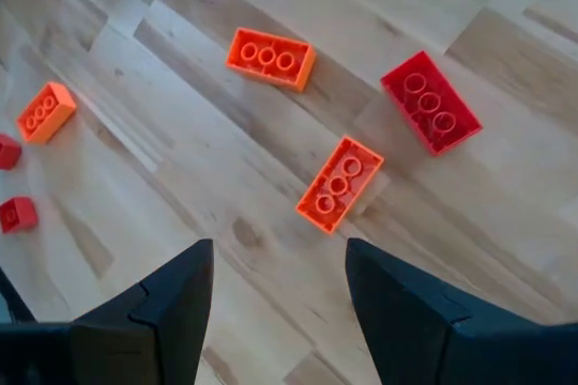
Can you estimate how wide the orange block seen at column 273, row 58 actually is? approximately 3.5 centimeters
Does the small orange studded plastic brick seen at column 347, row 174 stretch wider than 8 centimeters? nope
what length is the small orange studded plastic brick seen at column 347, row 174 approximately 6.5 centimeters
